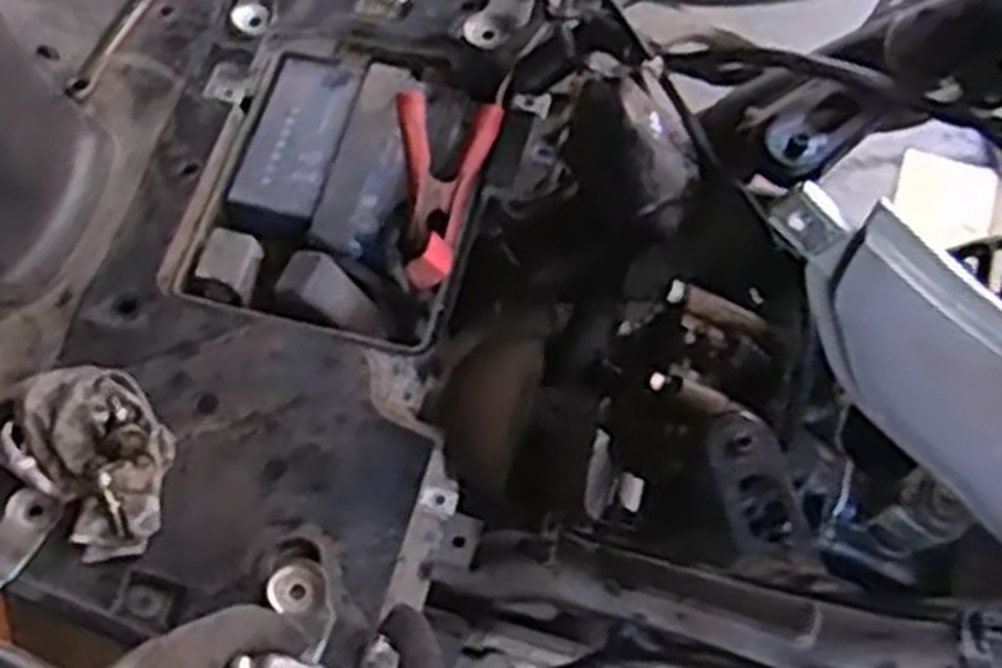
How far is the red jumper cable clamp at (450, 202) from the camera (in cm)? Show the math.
Opposite edges: (479, 107), (439, 285)
True size ≈ 9.9 cm
Apparent size = √((479 − 439)² + (285 − 107)²) = 182 px
Focal length ≈ 1130 px
Distance = focal length × true size ÷ apparent size = 1130 × 9.9 ÷ 182 = 61.5 cm
